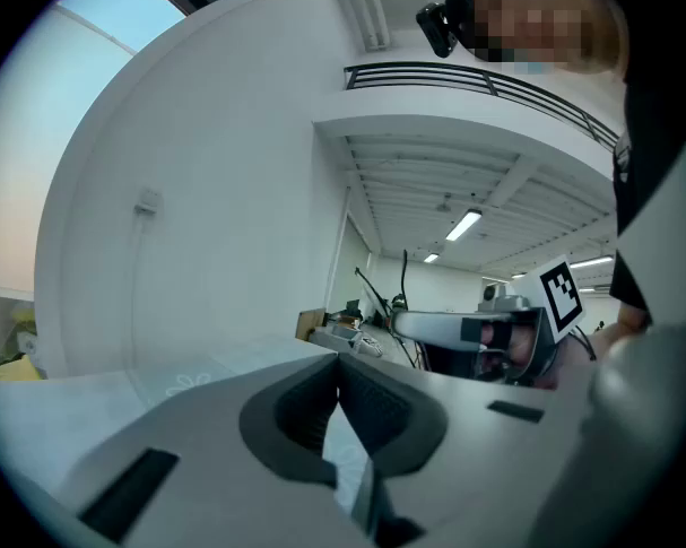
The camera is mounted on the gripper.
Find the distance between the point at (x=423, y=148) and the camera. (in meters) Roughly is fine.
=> 1.4
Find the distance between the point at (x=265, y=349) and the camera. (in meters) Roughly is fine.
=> 0.6
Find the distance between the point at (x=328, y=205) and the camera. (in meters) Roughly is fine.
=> 1.6
